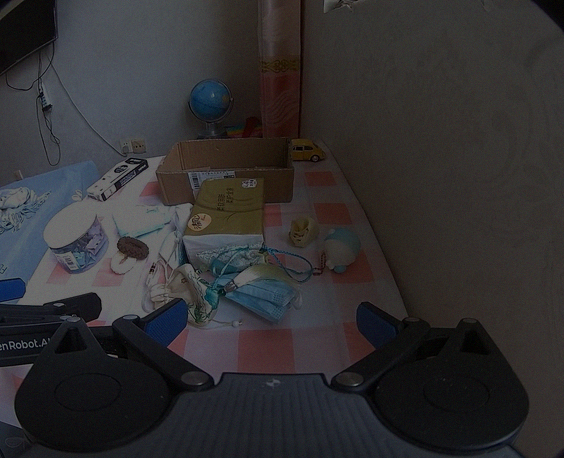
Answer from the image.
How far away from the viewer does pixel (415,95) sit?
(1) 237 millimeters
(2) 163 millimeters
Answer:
(1)
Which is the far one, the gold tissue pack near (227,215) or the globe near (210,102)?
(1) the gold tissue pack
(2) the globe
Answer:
(2)
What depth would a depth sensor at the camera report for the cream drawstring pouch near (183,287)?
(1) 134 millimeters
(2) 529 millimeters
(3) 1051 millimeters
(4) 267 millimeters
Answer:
(4)
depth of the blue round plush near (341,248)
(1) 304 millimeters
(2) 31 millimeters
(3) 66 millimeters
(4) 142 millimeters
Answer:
(1)
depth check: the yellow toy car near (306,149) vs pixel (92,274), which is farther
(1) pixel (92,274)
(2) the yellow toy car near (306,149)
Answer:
(2)
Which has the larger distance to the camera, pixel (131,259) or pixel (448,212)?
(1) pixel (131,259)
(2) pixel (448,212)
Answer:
(1)
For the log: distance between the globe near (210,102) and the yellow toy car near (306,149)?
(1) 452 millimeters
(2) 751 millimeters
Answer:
(2)
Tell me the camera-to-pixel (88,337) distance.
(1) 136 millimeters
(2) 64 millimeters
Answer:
(2)
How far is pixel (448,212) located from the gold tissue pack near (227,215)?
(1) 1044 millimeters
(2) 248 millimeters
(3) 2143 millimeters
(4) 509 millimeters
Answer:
(2)
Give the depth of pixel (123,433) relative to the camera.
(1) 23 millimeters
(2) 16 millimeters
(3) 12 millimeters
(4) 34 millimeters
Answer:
(4)
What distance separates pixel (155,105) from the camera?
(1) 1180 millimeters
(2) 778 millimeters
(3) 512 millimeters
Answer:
(1)
